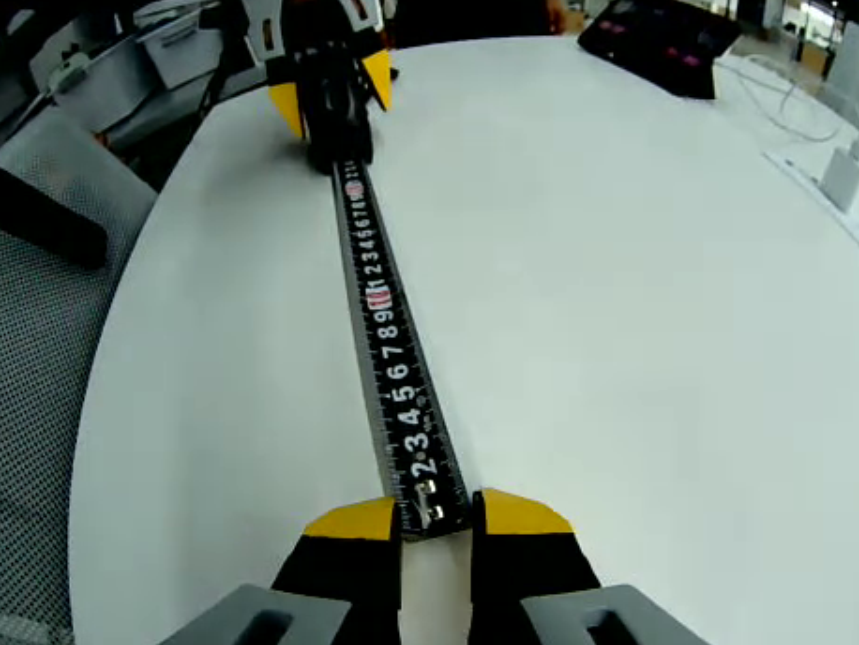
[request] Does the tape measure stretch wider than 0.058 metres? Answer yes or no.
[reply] No
